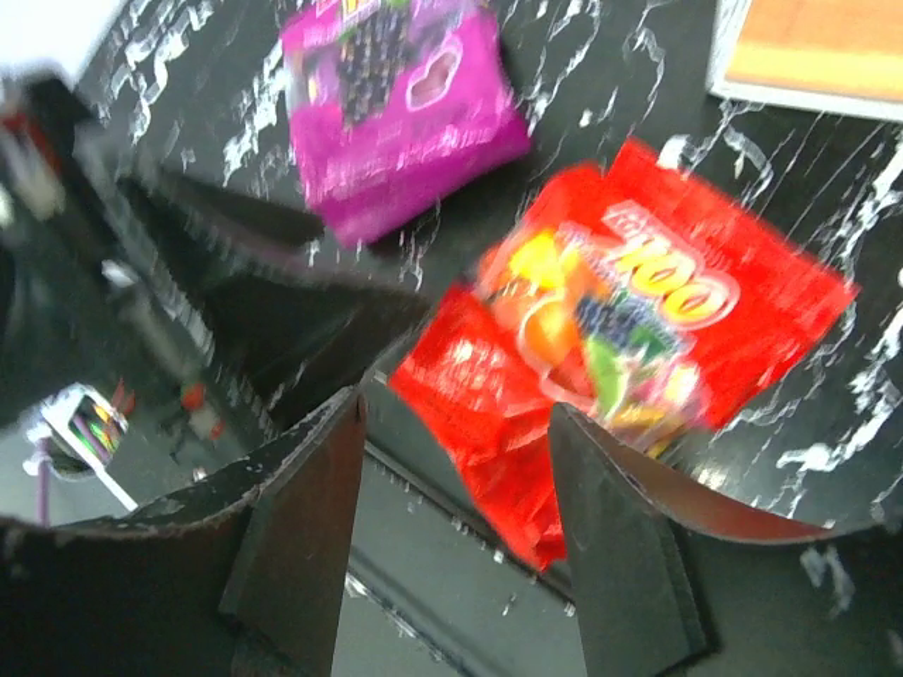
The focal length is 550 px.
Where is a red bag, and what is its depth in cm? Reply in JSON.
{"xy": [641, 302], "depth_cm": 22.8}
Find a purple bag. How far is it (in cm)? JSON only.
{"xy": [400, 99], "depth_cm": 30.9}
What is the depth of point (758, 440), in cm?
26.0
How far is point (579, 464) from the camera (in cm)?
11.4
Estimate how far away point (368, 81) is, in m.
0.321
